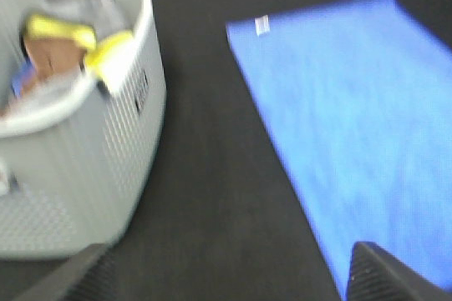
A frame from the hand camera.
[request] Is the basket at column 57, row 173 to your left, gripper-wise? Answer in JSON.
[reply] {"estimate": true}
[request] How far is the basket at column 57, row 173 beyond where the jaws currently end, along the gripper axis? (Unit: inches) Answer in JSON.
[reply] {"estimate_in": 9.3}
